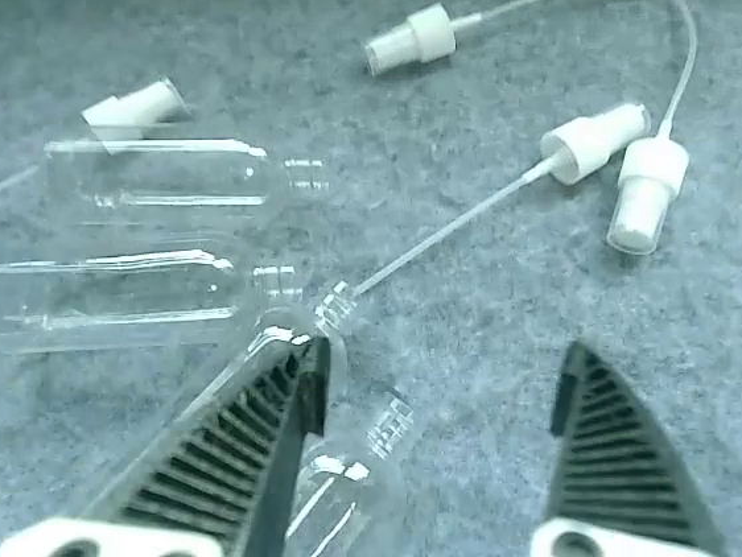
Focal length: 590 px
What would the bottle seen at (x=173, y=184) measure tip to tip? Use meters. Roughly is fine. Looks like 0.13m.
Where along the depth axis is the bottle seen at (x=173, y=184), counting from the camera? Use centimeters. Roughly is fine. 27cm, roughly.
